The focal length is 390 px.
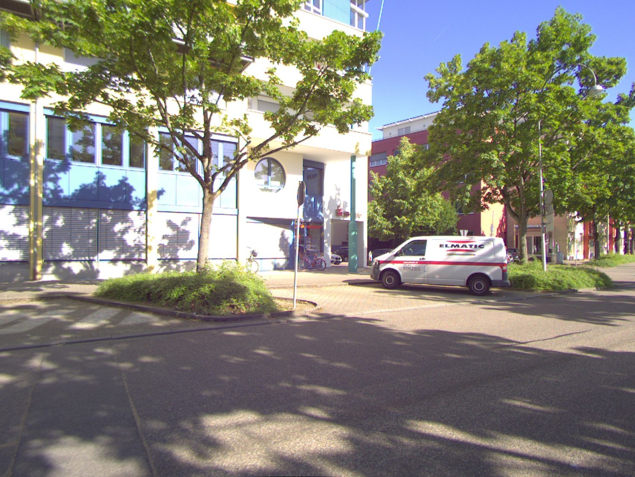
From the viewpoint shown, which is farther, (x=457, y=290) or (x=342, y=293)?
(x=457, y=290)

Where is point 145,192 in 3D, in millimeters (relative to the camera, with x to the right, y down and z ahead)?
(-7129, -1819, 15761)

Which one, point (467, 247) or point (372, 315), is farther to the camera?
point (467, 247)

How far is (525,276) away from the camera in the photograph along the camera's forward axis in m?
15.4

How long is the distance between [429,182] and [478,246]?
5.29 m

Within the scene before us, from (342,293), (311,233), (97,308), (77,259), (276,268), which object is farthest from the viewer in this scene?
(311,233)

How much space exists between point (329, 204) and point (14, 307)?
61.2 ft

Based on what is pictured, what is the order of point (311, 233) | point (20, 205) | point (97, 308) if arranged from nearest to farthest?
point (97, 308), point (20, 205), point (311, 233)

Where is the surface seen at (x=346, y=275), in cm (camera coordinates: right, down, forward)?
(126, 158, 1734)

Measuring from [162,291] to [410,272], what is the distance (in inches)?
345

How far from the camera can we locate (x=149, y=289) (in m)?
9.43

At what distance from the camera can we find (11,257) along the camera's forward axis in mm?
13348

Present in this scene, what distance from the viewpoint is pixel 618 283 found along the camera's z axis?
55.5ft

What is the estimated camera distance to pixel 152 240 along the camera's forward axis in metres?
15.9

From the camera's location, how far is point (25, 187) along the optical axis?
13618 millimetres

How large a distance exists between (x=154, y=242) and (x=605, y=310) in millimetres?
15280

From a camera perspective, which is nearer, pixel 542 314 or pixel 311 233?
pixel 542 314

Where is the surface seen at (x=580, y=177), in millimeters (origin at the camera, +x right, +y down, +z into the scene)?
(13547, -3035, 21051)

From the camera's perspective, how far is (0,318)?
7.49 m

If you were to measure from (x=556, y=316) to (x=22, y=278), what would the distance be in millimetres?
16106

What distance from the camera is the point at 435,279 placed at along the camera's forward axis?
554 inches

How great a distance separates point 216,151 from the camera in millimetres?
17683

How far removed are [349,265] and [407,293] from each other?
9.41 m
